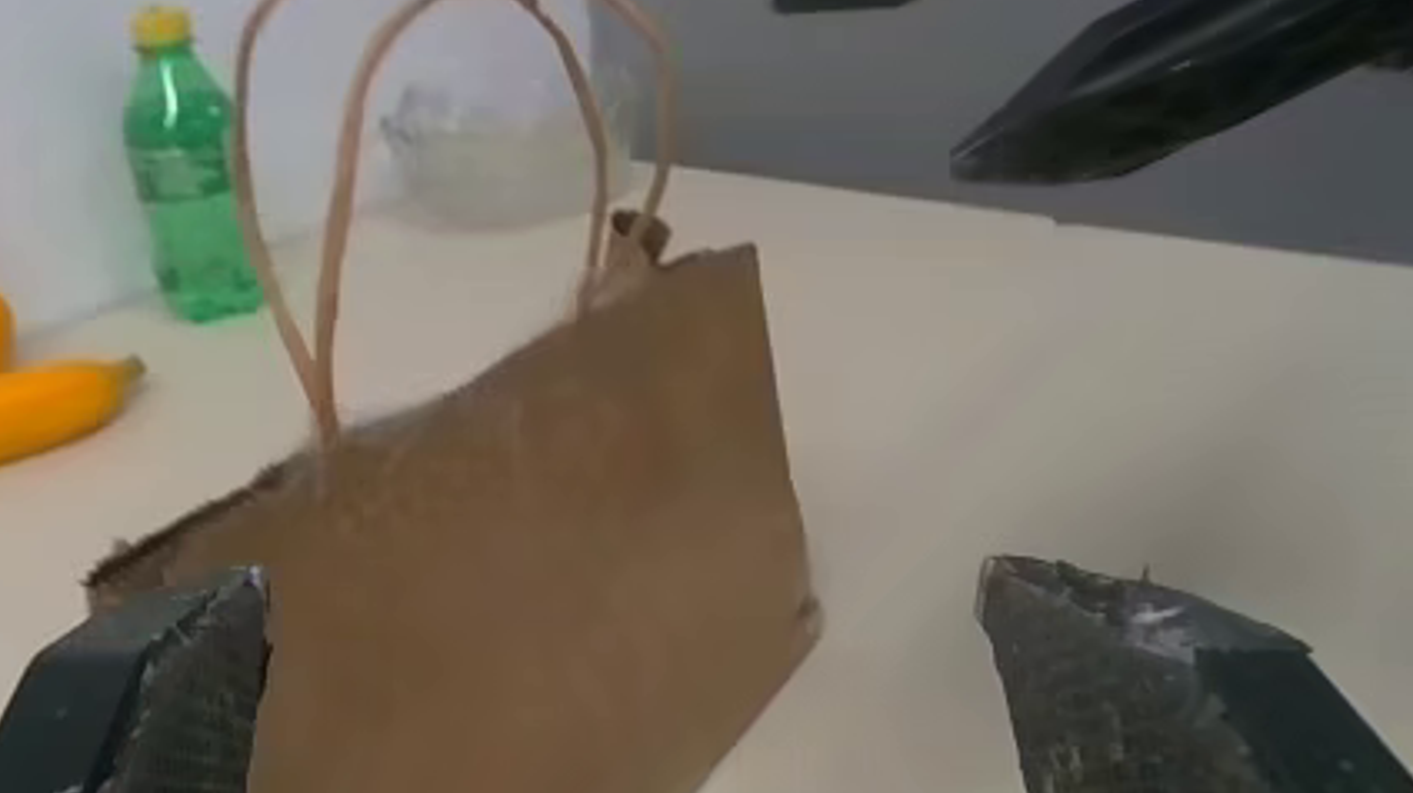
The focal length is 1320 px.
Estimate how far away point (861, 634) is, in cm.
39.8
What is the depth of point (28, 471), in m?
0.58
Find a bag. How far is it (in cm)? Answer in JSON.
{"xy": [541, 588], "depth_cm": 29.5}
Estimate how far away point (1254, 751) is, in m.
0.07
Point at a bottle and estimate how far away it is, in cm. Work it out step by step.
Position in the image: (178, 114)
Endpoints: (159, 9), (209, 318)
Size in the image = √((209 − 159)² + (318 − 9)²) = 313 px
True size ≈ 16.1 cm
Depth = focal length × true size / size in the image = 1320 × 16.1 / 313 = 67.9 cm
